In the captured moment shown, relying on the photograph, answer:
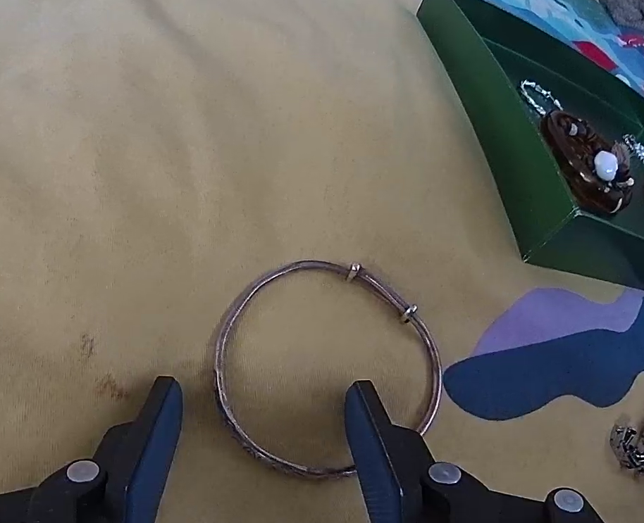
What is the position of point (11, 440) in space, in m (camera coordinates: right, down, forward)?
(-0.072, 0.043, 0.076)

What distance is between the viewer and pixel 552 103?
272 mm

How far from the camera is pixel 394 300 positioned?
0.140 meters

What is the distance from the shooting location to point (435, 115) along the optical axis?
0.202m

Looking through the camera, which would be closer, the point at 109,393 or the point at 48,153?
the point at 109,393

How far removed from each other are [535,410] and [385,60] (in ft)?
0.610

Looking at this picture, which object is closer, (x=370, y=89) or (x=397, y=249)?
(x=397, y=249)

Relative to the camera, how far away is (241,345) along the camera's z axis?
4.63 inches

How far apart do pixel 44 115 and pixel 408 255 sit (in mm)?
143

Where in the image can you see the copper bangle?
(327,368)

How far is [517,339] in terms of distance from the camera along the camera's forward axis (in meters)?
0.146

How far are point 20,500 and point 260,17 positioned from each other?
23.7 centimetres

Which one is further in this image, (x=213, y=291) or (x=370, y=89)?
(x=370, y=89)

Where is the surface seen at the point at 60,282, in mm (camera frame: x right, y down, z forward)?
(-71, 5, 103)

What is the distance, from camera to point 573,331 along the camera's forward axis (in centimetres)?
15.5

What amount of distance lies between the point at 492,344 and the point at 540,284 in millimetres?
41

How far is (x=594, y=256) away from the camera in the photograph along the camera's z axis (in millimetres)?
164

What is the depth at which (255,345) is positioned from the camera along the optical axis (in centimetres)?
11.9
